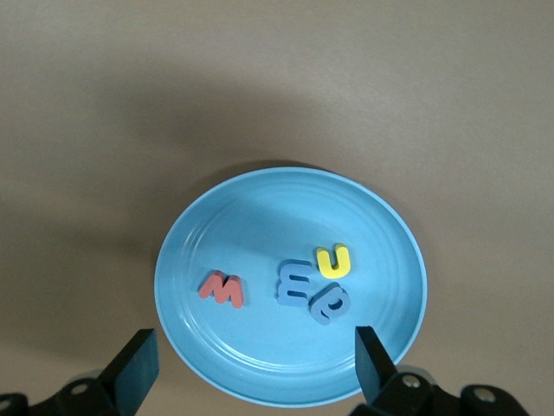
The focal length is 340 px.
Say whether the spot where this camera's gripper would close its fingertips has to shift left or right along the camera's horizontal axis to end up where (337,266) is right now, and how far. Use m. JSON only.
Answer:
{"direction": "right", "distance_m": 0.054}

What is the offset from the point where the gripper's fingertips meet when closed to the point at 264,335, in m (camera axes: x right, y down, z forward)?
(-0.001, 0.043, 0.108)

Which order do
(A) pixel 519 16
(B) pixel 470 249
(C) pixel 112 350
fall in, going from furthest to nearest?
(C) pixel 112 350 > (B) pixel 470 249 > (A) pixel 519 16

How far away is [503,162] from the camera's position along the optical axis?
232mm

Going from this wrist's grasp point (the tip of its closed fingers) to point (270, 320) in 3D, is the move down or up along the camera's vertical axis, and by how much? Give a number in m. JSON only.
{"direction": "down", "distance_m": 0.029}

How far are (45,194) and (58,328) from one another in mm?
120

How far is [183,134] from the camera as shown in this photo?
23.4 cm

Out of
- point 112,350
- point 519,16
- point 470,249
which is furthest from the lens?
point 112,350

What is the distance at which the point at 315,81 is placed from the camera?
221 mm

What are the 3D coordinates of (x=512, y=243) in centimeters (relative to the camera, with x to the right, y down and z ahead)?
(17.5, 2.5, 24.9)

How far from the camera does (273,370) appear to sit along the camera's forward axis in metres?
0.276

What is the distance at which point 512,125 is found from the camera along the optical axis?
22.4cm

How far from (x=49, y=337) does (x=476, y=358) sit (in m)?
0.366

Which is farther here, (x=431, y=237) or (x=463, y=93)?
(x=431, y=237)

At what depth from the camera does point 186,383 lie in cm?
29.8

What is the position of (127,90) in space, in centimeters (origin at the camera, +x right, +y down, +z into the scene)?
(-10.3, -8.1, 22.7)

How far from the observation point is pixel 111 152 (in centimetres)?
23.9

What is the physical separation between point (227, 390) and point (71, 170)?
0.677 ft

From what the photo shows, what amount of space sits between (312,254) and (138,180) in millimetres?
139

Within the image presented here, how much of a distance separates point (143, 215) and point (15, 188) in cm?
9.8

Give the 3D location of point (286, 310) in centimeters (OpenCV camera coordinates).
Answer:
(0.6, 8.0, 26.6)

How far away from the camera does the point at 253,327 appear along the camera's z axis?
0.886 feet

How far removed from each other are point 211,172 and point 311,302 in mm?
125

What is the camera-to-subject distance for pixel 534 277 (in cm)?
25.6

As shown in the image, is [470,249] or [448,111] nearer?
[448,111]

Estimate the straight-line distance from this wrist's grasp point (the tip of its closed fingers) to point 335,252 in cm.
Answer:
10.3

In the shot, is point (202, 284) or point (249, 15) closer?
point (249, 15)
